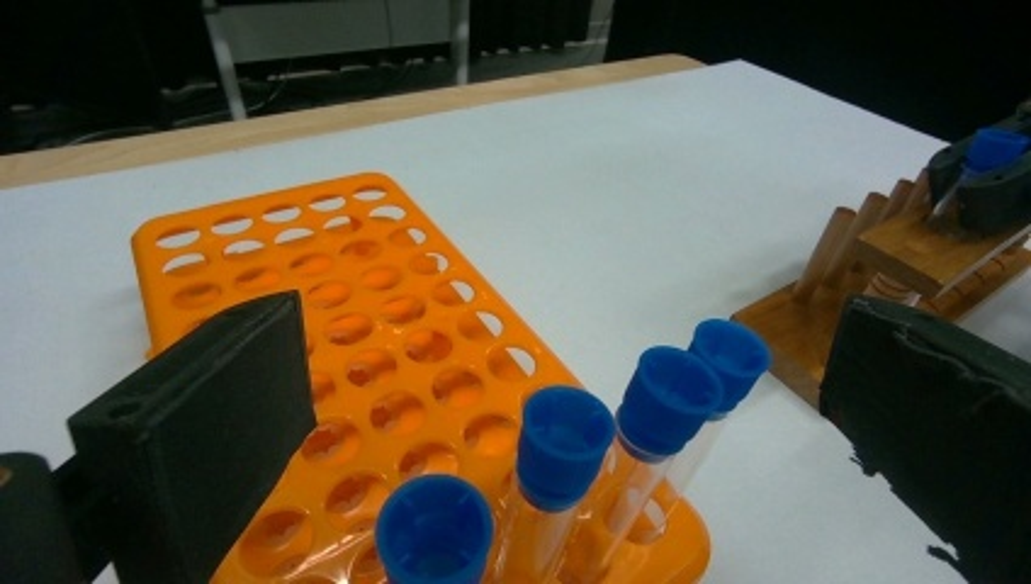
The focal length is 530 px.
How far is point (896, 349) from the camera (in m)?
0.071
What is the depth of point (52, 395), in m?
0.223
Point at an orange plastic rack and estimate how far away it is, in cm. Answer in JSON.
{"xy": [431, 361], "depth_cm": 20.3}
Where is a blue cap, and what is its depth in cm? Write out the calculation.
Location: (567, 431)
Endpoints: (555, 512), (573, 390)
Span in pixels = √((573 - 555)² + (512 - 390)²) = 123 px
True span ≈ 2.2 cm
Distance from the camera = focal length · true span / span in pixels = 530 · 2.2 / 123 = 9.5 cm
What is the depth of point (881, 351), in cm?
7.3
